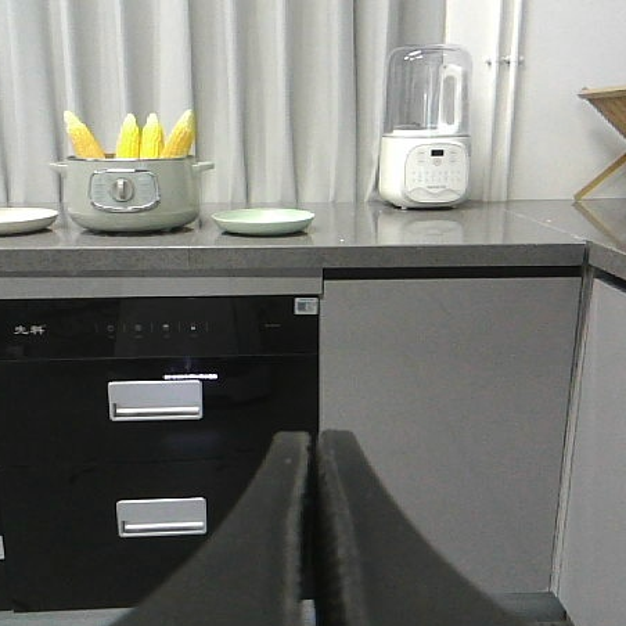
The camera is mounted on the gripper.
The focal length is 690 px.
Starting at the corn and applying the offset to the white blender twice, on which side of the white blender do you land, left or right?
[A] left
[B] right
[B] right
After mirroring the image horizontally, which of the two has the smaller x coordinate, the white blender or the corn?
[A] the white blender
[B] the corn
[A] the white blender
